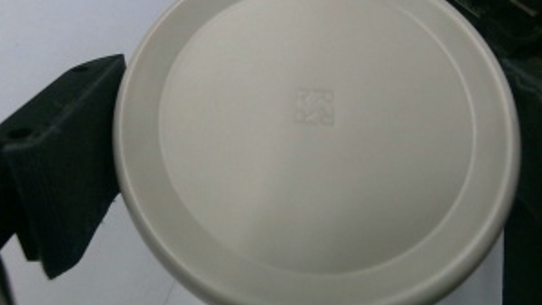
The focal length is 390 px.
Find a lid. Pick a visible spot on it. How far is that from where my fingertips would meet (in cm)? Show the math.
Where the fingertips would meet: pixel (301, 95), depth ≈ 10.8 cm
Lid: pixel (317, 130), depth ≈ 8.2 cm
Ahead = object depth − fingertip depth = 8.2 − 10.8 = -2.6 cm
Right of the fingertips ≈ 0.2 cm
Down from the fingertips ≈ 0.9 cm
Distance = √(ahead² + right² + down²) = √((-2.6)² + 0.2² + 0.9²) = 2.8 cm
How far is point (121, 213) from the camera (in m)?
0.26
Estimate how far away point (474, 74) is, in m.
0.08
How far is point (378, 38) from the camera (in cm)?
8.8
